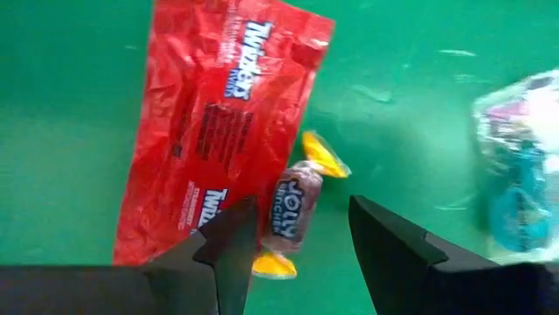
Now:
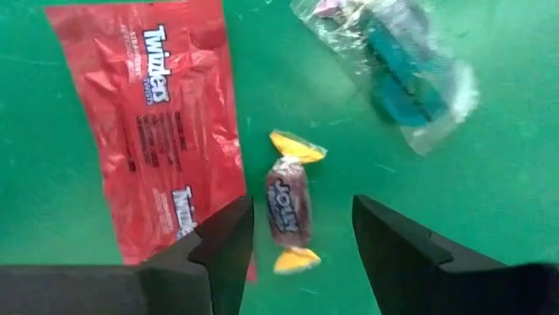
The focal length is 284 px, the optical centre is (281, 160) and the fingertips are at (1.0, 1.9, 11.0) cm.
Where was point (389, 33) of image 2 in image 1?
[541, 167]
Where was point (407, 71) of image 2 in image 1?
[536, 203]
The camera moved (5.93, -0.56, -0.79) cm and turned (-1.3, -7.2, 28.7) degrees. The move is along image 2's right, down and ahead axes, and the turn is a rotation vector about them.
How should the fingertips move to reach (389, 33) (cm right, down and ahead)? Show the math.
Match in image 1: (541, 167)
Lens distortion: small
With the camera's turn undone = (541, 167) rotated by (1.3, 7.2, -28.7) degrees = (580, 8)
Disparity in x = 580 - 389 = 191 px
Pixels from centre = 580 - 281 = 299 px
Depth = (focal length · move right - pixels from centre · move ahead) / disparity = (284 · 5.93 - 299 · (-0.79)) / 191 = (1684.12 - (-236.21)) / 191 = 1920.33 / 191 = 10.1 cm
Right of the camera = (x - centre x) · depth / focal length = (389 - 281) · 10.1 / 284 = 3.8 cm
Down from the camera = (y - centre y) · depth / focal length = (33 - 160) · 10.1 / 284 = -4.5 cm
From the fingertips = (right, down, depth) - fingertips = (3.8, -4.5, 10.1) - (1.0, 1.9, 11.0) = (2.8, -6.4, -0.9) cm
Between the fingers? no
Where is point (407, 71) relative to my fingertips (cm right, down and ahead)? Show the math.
Match in image 1: (536, 203)
Lens distortion: small
With the camera's turn undone = (536, 203) rotated by (1.3, 7.2, -28.7) degrees = (594, 47)
Disparity in x = 594 - 407 = 187 px
Pixels from centre = 594 - 281 = 313 px
Depth = (focal length · move right - pixels from centre · move ahead) / disparity = (284 · 5.93 - 313 · (-0.79)) / 187 = (1684.12 - (-247.27)) / 187 = 1931.39 / 187 = 10.3 cm
Right of the camera = (x - centre x) · depth / focal length = (407 - 281) · 10.3 / 284 = 4.6 cm
Down from the camera = (y - centre y) · depth / focal length = (71 - 160) · 10.3 / 284 = -3.2 cm
From the fingertips = (right, down, depth) - fingertips = (4.6, -3.2, 10.3) - (1.0, 1.9, 11.0) = (3.6, -5.1, -0.7) cm
Between the fingers? no
